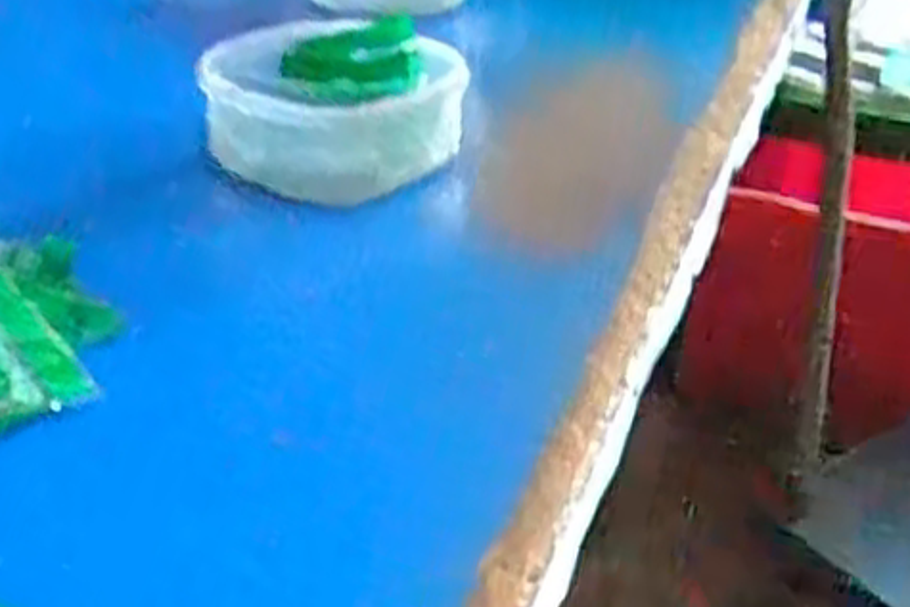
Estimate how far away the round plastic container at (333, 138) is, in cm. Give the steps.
Edges: (197, 85), (469, 85)
Real size ≈ 20.9 cm
Size in pixels = 469 - 197 = 272 px
Focal length ≈ 1320 px
Distance from the camera = focal length × real size / size in pixels = 1320 × 20.9 / 272 = 101.4 cm
